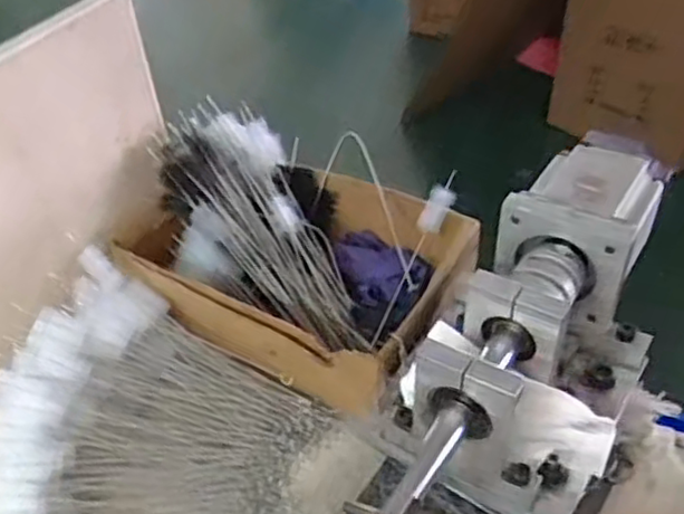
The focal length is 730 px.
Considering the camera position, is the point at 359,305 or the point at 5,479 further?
the point at 359,305

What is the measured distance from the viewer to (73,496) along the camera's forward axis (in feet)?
1.649

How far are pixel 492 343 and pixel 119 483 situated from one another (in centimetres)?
28.8

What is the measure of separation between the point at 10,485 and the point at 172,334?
6.71 inches

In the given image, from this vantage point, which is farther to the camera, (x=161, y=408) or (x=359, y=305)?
(x=359, y=305)

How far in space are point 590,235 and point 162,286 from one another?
34.7 cm

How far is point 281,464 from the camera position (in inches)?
22.07

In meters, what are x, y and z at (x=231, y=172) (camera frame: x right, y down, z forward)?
(-0.103, -0.078, 0.672)

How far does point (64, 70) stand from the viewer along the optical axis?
57.6 cm

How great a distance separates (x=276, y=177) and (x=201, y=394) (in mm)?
227

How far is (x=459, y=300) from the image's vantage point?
0.591m

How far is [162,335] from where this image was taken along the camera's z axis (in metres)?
0.591

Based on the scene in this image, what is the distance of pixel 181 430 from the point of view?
560 millimetres

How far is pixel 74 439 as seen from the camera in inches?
21.05

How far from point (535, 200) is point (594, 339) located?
111 mm

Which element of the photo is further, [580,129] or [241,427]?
[580,129]

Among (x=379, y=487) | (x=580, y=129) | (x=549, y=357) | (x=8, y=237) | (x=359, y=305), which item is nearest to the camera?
(x=549, y=357)

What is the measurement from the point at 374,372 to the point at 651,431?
21.3 cm

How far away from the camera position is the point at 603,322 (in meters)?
0.523

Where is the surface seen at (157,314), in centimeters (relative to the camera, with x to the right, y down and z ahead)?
(-15.5, 4.8, 59.8)

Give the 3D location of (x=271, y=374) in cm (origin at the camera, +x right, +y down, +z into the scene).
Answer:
(-6.0, 10.0, 60.6)

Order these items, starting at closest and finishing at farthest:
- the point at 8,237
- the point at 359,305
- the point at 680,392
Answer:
the point at 8,237, the point at 359,305, the point at 680,392

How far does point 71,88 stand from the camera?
586mm
